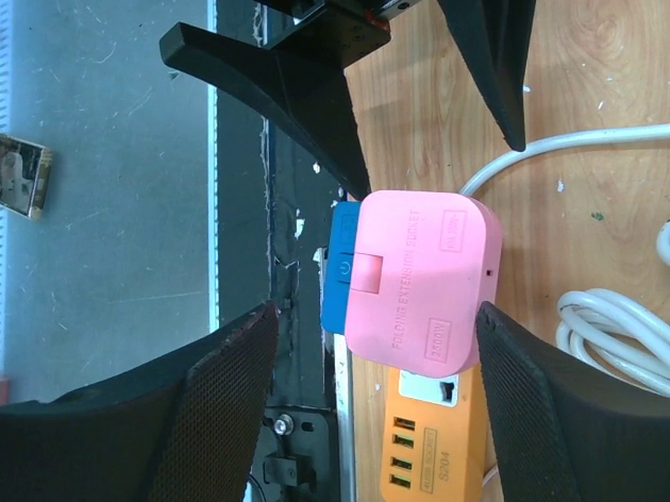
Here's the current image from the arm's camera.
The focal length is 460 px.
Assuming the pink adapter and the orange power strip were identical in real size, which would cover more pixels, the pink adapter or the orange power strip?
The pink adapter
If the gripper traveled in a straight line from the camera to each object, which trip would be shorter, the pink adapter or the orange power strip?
The pink adapter
